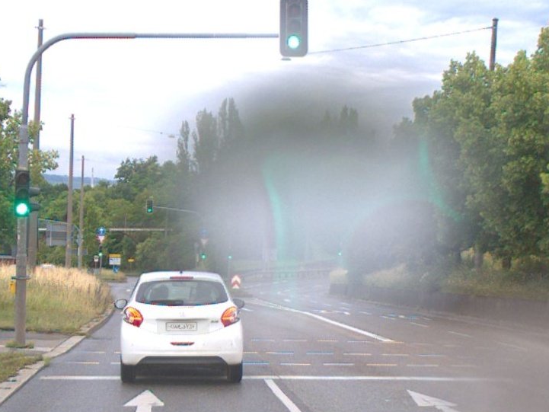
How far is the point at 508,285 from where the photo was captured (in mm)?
45386

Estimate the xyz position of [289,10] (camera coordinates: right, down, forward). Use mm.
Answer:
(258, -3327, 22261)

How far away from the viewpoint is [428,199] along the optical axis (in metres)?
60.2

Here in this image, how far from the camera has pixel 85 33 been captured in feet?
73.1

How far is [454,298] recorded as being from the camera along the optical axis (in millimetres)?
52980

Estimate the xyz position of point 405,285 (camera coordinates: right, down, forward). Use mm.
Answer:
(6757, 3978, 64256)

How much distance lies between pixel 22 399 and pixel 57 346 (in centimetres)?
870

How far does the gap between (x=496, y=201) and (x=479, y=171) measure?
1.41 m

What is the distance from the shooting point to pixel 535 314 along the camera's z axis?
4121 cm

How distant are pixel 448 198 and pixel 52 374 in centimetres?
3521

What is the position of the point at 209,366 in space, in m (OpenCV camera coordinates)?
(-0.86, 2.01, 16.06)

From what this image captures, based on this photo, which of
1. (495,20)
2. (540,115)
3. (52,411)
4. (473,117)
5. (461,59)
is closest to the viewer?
(52,411)

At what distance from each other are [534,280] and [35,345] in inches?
961

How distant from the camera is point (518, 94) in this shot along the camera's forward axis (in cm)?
4202

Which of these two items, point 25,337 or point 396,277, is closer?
point 25,337

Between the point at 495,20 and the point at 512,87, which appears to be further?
the point at 495,20

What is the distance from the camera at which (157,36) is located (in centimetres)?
2243

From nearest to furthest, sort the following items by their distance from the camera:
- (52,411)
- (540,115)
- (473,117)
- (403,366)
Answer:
(52,411) < (403,366) < (540,115) < (473,117)

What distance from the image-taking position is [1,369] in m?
16.7

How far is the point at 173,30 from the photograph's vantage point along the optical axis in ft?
73.7

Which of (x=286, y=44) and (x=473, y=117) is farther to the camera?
(x=473, y=117)

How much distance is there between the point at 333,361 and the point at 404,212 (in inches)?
1619

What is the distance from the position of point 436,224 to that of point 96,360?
4215cm
